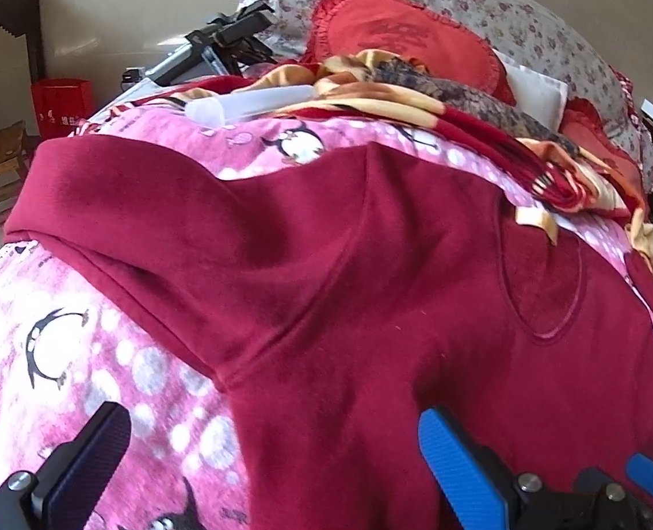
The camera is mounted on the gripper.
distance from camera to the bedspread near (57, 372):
13.0 centimetres
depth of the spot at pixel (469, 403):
18.2 centimetres
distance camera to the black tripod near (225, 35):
40.9 centimetres
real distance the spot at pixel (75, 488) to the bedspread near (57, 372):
10.3 centimetres
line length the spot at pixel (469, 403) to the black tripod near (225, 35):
51.2 centimetres
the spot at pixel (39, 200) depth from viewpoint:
16.8 centimetres
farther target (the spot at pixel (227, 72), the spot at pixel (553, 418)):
The spot at pixel (227, 72)
